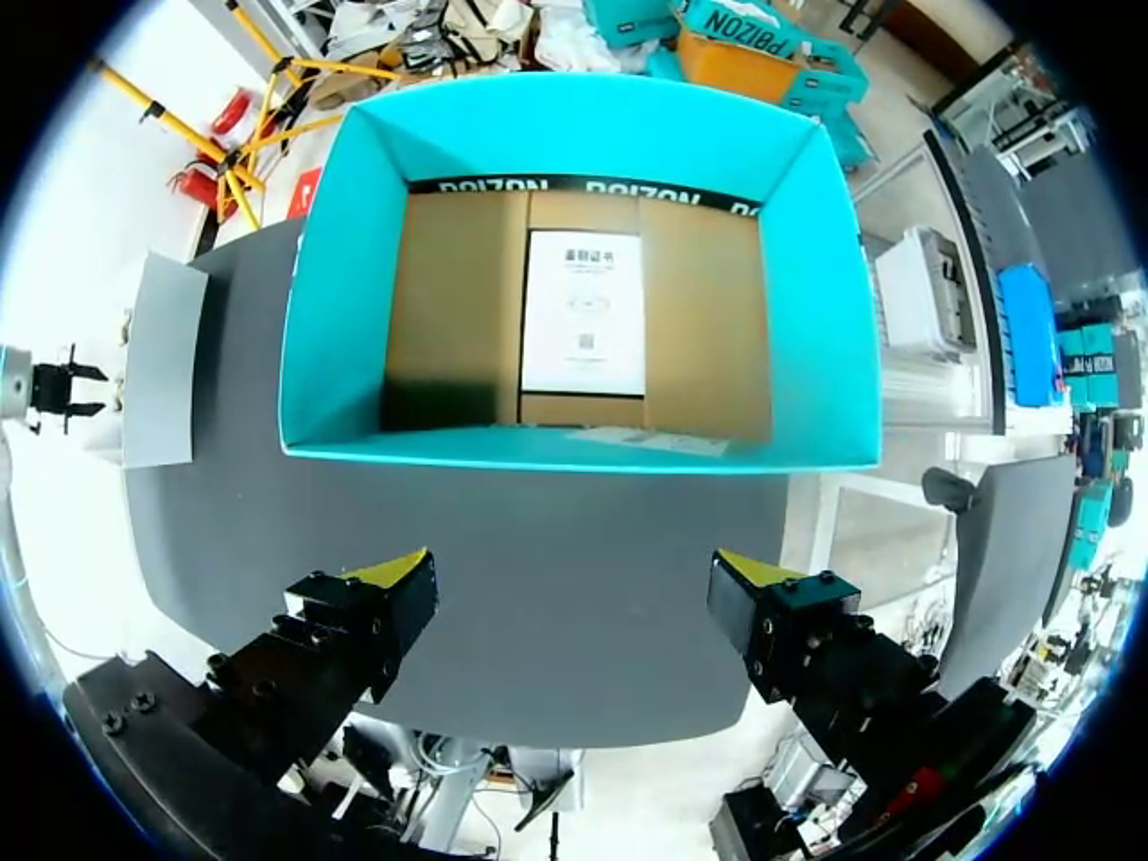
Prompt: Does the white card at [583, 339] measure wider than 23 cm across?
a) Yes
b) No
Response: b

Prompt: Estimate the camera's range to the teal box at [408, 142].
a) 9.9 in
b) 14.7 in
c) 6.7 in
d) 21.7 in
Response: a

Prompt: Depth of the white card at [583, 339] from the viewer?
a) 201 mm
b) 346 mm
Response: b

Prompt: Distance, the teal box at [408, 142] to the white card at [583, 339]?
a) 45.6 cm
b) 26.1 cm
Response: b

